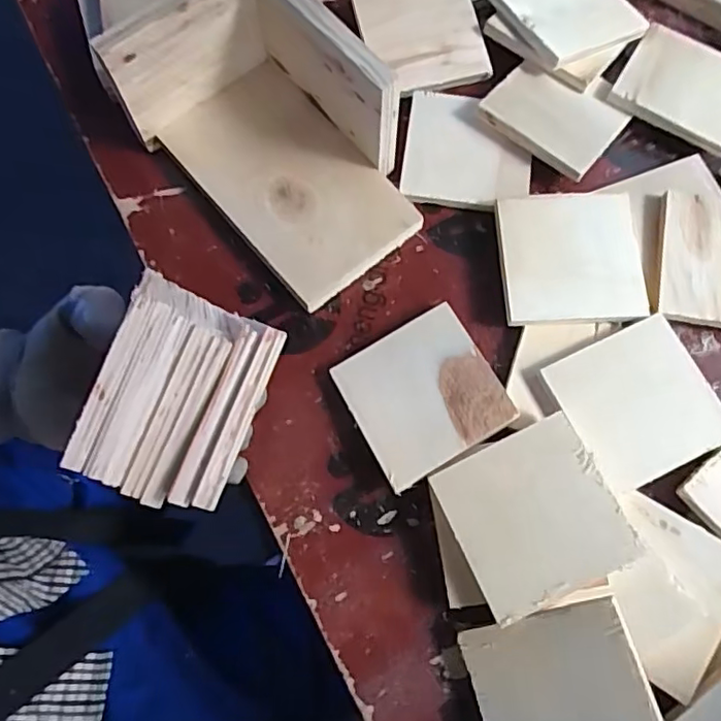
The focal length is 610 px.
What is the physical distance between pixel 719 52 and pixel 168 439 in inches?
19.28

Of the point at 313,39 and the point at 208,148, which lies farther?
the point at 208,148

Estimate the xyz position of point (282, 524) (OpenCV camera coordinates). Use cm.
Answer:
(-4.9, 10.2, 38.2)

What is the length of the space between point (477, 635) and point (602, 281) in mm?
234

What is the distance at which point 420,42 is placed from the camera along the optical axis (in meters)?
0.469

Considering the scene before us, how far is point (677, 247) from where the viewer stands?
410mm

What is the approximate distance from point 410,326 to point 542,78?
0.215m

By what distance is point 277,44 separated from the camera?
43.2 cm

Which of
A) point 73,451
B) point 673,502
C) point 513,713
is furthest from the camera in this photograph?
point 673,502

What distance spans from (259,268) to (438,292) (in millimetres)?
125

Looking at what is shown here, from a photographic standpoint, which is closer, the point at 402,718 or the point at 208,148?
the point at 402,718

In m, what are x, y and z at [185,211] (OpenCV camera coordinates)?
(-0.125, -0.106, 0.438)

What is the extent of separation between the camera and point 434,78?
461 mm

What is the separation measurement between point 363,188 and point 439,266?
0.076m

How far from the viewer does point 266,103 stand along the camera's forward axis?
0.448 metres

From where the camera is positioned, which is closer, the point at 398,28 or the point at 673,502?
the point at 673,502

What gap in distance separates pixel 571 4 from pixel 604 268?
213mm

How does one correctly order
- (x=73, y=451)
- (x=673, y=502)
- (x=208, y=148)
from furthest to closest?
(x=208, y=148) → (x=673, y=502) → (x=73, y=451)

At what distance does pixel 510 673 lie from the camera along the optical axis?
33.9 cm

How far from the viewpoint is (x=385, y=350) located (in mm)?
399

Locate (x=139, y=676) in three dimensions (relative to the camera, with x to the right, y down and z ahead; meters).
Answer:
(-0.158, 0.226, 0.439)

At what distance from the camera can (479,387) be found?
0.386 meters

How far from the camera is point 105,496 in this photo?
510 mm
